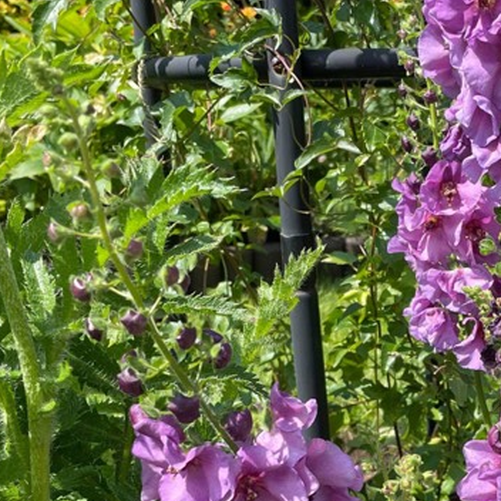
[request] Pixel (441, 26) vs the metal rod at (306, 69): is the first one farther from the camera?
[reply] No
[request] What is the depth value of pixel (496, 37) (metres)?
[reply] ~2.014 metres
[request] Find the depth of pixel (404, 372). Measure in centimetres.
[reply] ~268.7 centimetres
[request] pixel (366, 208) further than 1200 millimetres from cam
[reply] Yes
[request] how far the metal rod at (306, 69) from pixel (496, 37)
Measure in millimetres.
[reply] ~494 millimetres
